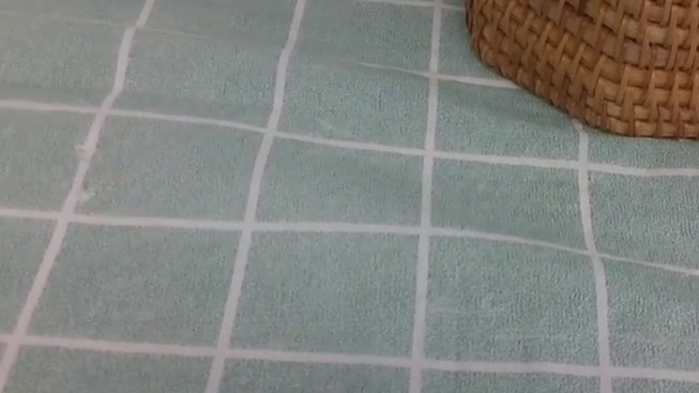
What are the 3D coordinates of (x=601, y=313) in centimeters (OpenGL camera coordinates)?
(6.5, -3.0, -24.3)

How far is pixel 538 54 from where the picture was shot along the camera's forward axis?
295 millimetres

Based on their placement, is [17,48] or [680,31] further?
[17,48]

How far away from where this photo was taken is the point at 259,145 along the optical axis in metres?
0.28

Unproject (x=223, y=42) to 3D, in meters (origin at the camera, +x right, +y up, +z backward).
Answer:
(-0.040, 0.049, -0.318)

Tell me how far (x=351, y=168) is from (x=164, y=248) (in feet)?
0.19

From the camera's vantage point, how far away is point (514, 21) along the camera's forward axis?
0.30 meters

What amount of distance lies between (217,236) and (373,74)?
83mm

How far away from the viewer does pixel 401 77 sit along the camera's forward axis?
310 millimetres

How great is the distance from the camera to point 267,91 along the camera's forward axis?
301 millimetres

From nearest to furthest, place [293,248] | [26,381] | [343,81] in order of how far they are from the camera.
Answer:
[26,381] → [293,248] → [343,81]

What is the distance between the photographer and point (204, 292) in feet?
0.80

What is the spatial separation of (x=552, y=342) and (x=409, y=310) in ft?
0.12

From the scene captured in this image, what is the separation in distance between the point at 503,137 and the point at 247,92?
0.08 meters

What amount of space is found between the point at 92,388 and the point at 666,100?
177mm

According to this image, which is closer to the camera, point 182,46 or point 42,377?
point 42,377

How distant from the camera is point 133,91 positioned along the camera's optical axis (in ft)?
0.98

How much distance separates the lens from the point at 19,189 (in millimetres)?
268

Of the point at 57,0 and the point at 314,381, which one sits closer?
the point at 314,381

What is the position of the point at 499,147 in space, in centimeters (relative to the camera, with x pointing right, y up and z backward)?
(4.5, 1.5, -28.9)

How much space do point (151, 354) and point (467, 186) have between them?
9.9 centimetres

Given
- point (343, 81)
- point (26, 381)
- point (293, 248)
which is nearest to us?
point (26, 381)

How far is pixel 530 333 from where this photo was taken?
238mm
